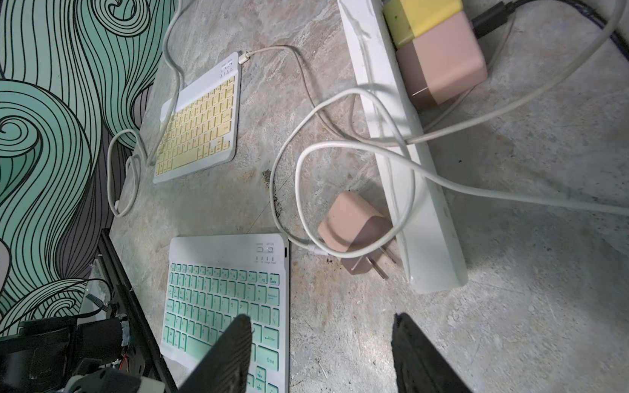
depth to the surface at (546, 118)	14 cm.
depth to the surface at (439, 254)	13 cm.
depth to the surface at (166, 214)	43 cm.
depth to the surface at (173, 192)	42 cm.
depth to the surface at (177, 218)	40 cm.
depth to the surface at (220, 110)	36 cm.
